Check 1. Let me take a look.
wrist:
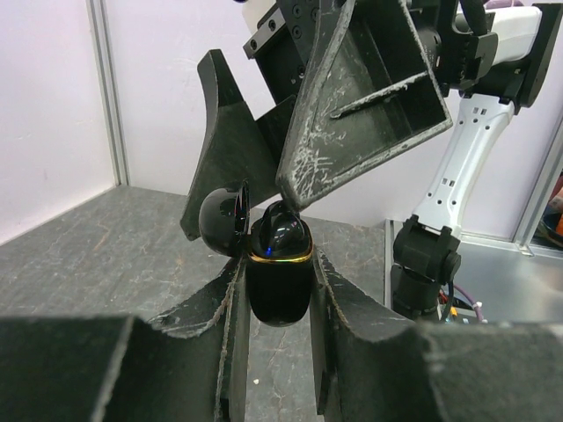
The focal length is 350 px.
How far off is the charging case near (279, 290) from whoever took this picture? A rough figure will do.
11 centimeters
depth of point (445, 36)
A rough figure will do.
25 centimeters
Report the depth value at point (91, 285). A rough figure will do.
56 centimeters
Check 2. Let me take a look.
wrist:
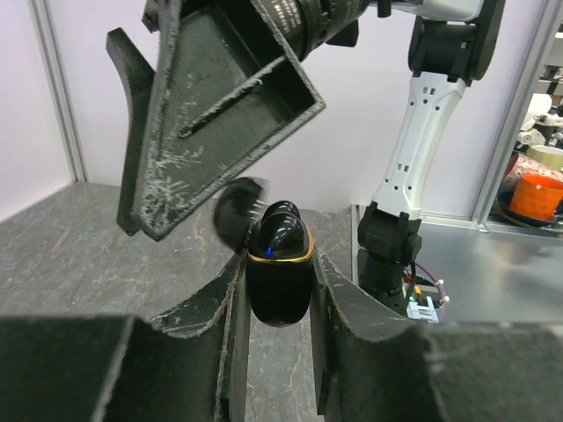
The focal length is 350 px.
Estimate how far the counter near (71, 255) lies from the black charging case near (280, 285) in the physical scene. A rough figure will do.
62 centimeters
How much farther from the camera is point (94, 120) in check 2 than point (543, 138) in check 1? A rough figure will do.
17 centimeters
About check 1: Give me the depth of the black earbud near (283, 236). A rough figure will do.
11 centimeters
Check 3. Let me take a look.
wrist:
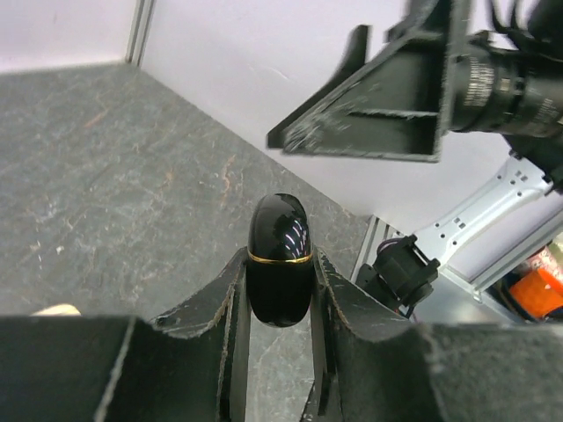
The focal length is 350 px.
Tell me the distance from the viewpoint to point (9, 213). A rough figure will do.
41 centimeters
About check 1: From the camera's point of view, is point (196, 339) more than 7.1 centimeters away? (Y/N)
N
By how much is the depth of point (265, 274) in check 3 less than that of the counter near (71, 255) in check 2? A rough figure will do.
49 centimeters
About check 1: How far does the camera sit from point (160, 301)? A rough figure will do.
54 centimeters
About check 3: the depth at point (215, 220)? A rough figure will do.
58 centimeters
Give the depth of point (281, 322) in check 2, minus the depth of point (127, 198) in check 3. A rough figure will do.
-40 centimeters
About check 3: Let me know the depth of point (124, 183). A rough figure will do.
54 centimeters
